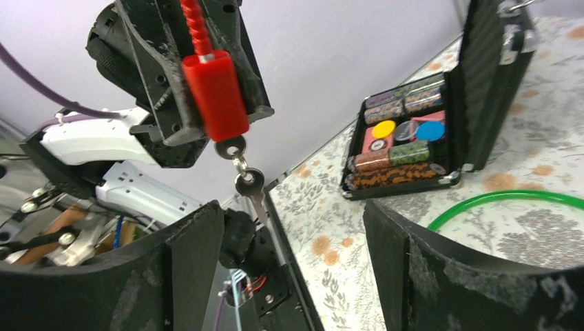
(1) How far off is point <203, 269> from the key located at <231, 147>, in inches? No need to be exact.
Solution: Just about 2 in.
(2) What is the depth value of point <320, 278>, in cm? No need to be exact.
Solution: Estimated at 50 cm.
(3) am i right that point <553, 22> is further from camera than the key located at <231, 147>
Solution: yes
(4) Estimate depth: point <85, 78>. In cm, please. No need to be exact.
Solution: Approximately 63 cm.
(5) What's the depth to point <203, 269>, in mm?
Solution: Point <203, 269> sits about 117 mm away.
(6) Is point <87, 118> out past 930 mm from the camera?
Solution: no
